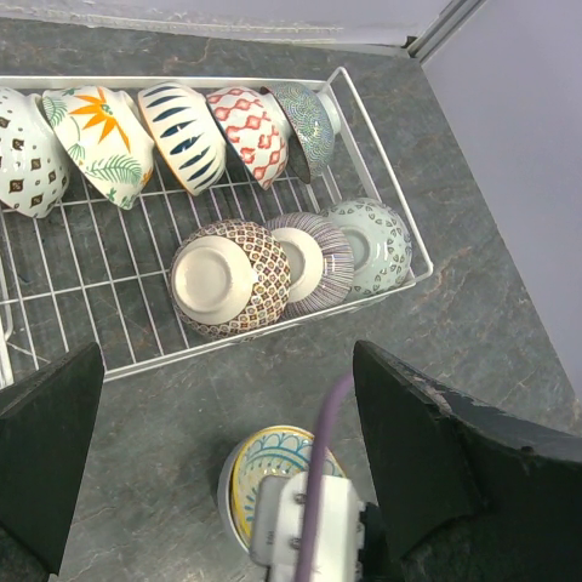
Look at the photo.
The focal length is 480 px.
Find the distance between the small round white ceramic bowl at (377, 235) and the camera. 462 mm
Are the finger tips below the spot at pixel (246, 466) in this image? no
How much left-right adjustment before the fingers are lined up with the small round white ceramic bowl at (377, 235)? right by 146 mm
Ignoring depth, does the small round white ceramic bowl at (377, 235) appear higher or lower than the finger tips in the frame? higher
